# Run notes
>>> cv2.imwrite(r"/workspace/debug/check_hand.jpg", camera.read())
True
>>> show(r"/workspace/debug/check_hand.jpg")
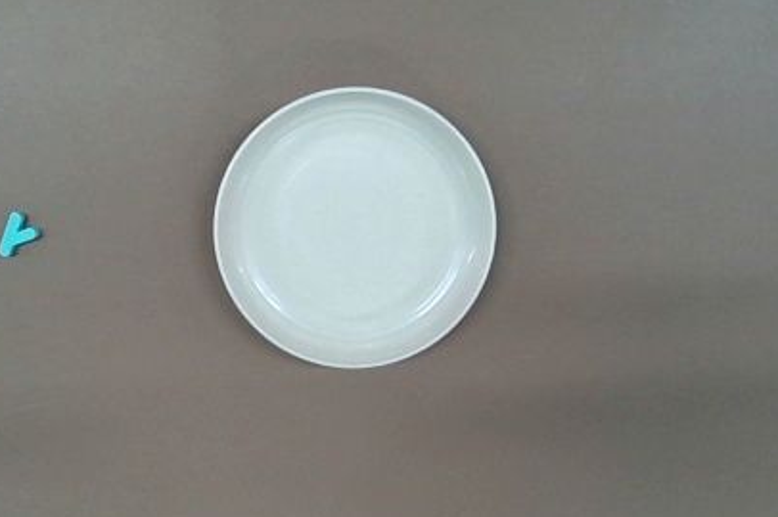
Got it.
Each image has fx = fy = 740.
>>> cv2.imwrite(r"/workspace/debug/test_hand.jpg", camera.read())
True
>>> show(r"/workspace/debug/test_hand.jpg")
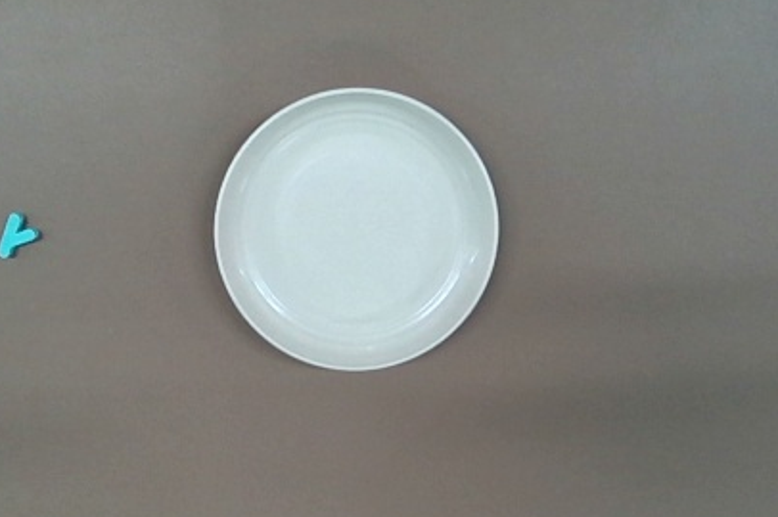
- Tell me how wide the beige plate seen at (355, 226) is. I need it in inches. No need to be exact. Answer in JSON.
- {"result_in": 8}
